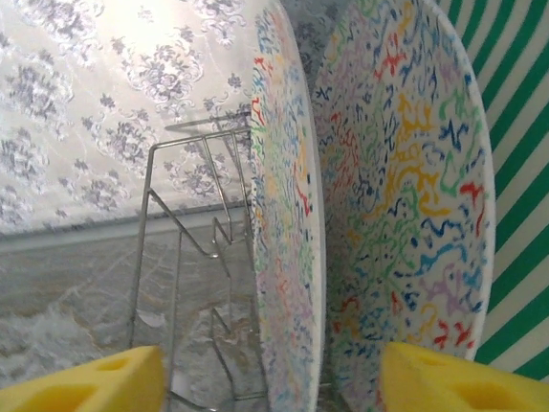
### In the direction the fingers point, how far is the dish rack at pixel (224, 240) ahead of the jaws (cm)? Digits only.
28.6

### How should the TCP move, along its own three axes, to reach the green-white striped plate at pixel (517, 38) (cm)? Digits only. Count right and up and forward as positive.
(+11.8, +7.6, +12.6)

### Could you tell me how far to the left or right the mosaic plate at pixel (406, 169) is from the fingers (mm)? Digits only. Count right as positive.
+66

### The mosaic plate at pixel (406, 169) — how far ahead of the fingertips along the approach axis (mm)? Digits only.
104

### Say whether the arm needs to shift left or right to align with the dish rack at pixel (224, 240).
left

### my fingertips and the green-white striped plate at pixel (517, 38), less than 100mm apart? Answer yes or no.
No

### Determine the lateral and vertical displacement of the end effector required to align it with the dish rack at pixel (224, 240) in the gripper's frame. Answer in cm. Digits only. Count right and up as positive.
(-4.8, -11.7)

